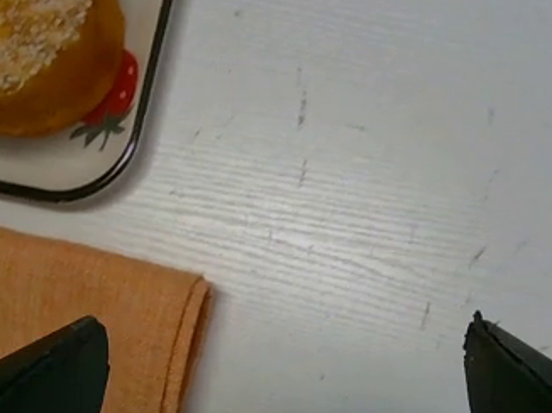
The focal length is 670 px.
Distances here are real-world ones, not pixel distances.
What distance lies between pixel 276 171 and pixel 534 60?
15.7 cm

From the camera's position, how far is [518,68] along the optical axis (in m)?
0.370

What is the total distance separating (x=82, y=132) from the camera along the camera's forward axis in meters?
0.385

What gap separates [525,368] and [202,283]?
0.810ft

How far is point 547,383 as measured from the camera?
10.0cm

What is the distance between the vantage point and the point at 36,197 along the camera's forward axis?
0.368m

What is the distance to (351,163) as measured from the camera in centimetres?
36.9

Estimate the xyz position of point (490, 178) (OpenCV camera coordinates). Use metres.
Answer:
(0.118, -0.015, 0.360)

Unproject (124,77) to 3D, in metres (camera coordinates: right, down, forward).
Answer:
(-0.085, -0.072, 0.385)

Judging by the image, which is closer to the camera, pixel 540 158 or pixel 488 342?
pixel 488 342

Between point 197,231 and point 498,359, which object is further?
point 197,231

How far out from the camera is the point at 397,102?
37.3 cm

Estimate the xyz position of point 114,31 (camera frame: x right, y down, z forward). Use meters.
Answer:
(-0.087, -0.095, 0.374)

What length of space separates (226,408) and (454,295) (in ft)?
0.449

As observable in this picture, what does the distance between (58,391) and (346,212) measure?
0.259m

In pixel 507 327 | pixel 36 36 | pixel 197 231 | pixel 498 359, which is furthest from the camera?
pixel 197 231

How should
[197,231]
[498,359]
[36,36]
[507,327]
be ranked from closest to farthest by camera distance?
1. [498,359]
2. [36,36]
3. [507,327]
4. [197,231]

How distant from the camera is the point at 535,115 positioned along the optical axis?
14.32 inches

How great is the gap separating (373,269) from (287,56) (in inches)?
5.15

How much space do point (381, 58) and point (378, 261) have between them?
4.54 inches

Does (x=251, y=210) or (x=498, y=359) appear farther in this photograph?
(x=251, y=210)

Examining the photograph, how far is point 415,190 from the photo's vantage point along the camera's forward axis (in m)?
0.363

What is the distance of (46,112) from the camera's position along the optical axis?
362 millimetres
